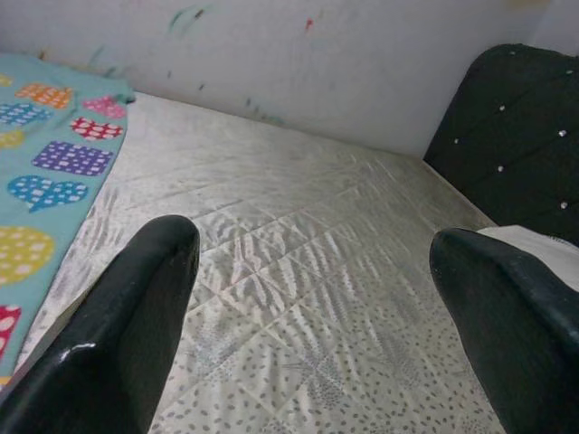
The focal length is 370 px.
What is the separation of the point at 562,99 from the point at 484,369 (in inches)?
55.50

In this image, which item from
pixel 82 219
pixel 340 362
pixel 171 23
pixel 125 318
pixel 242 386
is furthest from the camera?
pixel 171 23

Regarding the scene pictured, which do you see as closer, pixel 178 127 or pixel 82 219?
pixel 82 219

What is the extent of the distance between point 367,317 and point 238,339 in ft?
0.821

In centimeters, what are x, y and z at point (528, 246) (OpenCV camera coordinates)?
(56.5, 6.9, 87.8)

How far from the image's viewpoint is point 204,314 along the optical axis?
1.853 ft

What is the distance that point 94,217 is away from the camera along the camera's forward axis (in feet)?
2.228

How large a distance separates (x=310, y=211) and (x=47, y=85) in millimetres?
861

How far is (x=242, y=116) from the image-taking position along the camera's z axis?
147.3cm

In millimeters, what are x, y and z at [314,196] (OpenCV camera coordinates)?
(60, -58, 1030)

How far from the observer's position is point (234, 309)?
589mm

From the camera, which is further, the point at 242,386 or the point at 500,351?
the point at 242,386

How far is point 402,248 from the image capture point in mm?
936

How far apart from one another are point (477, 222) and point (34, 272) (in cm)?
124.6

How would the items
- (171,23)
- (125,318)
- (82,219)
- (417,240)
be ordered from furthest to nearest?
(171,23), (417,240), (82,219), (125,318)

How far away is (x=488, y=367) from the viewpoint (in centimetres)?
7.8

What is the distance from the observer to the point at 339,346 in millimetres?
588

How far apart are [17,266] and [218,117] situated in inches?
36.94

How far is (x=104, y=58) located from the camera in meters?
1.283

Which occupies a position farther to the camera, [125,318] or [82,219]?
[82,219]

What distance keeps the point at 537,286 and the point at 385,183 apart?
49.94 inches

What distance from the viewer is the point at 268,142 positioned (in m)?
1.291

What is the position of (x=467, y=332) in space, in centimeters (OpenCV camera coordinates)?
(4.1, 2.7, 8.6)
